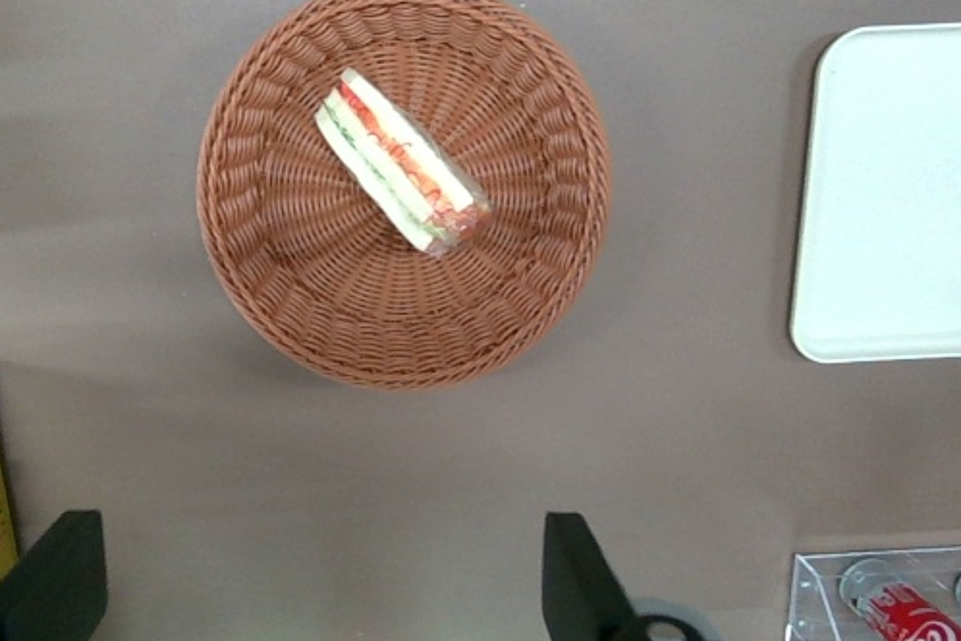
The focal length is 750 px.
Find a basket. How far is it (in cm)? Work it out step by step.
Position in the image: (284, 294)
Opposite edges: (197, 182), (608, 182)
Span in the image = 608 - 197 = 411 px
True span ≈ 29.0 cm
Distance = focal length * true span / span in the image = 750 * 29.0 / 411 = 52.9 cm
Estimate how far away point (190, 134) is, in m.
0.573
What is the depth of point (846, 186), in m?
0.588
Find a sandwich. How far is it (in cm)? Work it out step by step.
Position in the image: (400, 165)
Opposite edges: (364, 191), (423, 135)
Span in the image = sqrt((423 - 364)^2 + (191 - 135)^2) = 81 px
True span ≈ 5.2 cm
Distance = focal length * true span / span in the image = 750 * 5.2 / 81 = 48.1 cm
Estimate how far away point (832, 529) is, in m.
0.670
